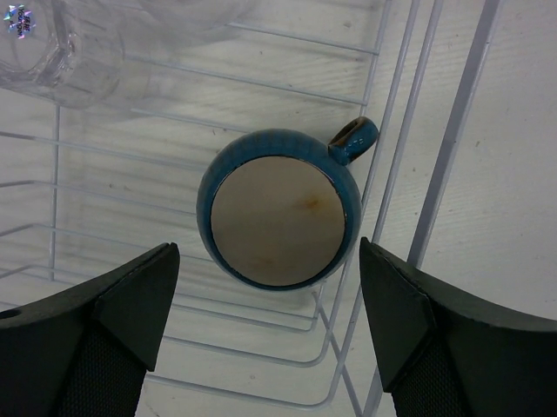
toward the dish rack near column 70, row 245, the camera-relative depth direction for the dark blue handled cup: farther
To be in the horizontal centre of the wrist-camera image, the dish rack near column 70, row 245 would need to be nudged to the right.
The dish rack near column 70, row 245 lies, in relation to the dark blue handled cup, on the left side of it in the image.
